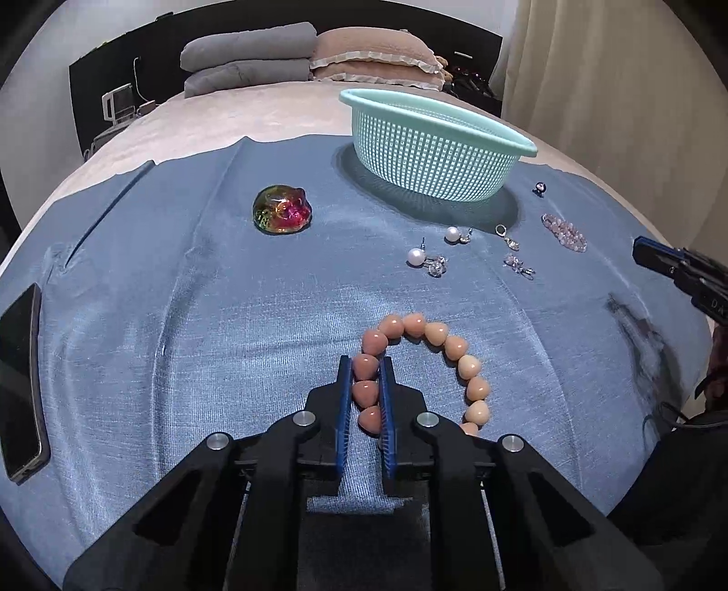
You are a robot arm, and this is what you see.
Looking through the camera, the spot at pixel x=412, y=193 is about 24.7 cm away.
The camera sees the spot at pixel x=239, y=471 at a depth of 6.2 cm.
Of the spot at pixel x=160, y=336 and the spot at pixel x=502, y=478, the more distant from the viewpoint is the spot at pixel x=160, y=336.
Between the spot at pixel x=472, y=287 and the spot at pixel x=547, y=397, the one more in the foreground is the spot at pixel x=547, y=397.
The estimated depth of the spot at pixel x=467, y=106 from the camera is 90.8 cm.
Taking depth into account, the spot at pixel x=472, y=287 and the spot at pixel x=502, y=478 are 13.6 cm apart.
